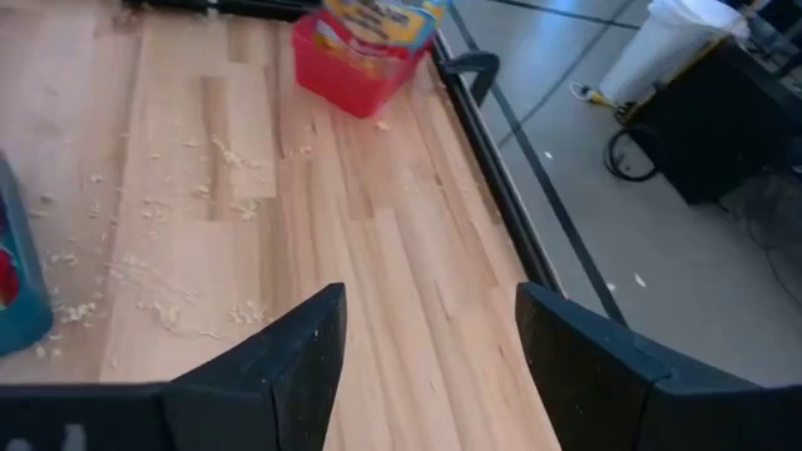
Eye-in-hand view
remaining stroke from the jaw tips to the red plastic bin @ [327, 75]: 0.414 m
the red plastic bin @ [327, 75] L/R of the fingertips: Left
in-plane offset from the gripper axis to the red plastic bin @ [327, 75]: Left 0.093 m and up 0.054 m
